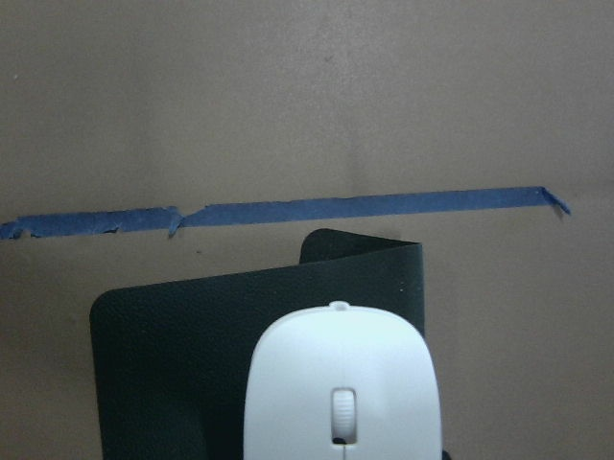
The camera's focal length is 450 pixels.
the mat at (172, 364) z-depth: 19 centimeters
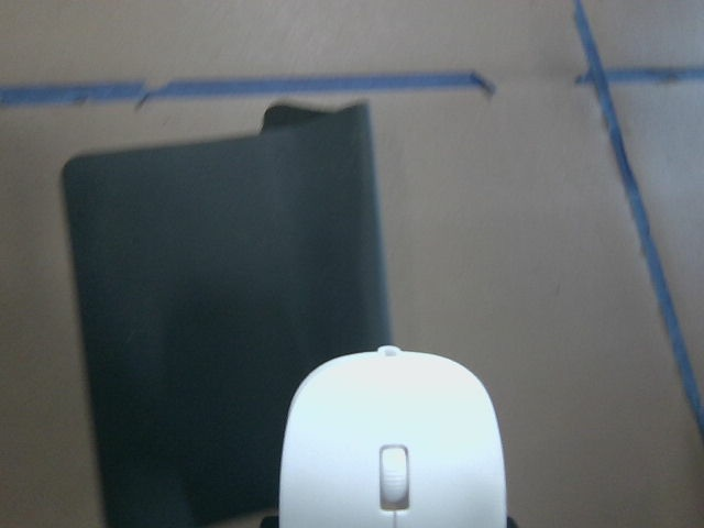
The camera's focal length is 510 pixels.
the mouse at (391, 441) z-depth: 12 centimeters
